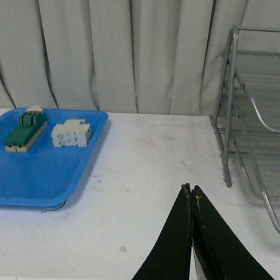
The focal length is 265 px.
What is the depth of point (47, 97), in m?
0.71
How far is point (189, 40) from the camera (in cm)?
60.6
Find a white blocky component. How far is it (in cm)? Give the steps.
Position in the image: (69, 134)
Opposite edges: (51, 132), (90, 132)
Size in the image = 90 − 51 = 39 px
Physical size ≈ 8.3 cm
Distance = focal length × physical size / size in the image = 265 × 8.3 / 39 = 56.4 cm
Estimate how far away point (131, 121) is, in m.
0.71
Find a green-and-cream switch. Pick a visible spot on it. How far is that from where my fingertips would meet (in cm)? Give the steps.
Where the fingertips would meet: pixel (186, 185), depth ≈ 10.2 cm
Green-and-cream switch: pixel (25, 130), depth ≈ 59.6 cm
Forward = object depth − fingertip depth = 59.6 − 10.2 = 49.4 cm
Right of the fingertips ≈ -32.1 cm
Down from the fingertips ≈ -1.9 cm
Straight-line distance = √(forward² + right² + down²) = √(49.4² + (-32.1)² + (-1.9)²) = 58.9 cm
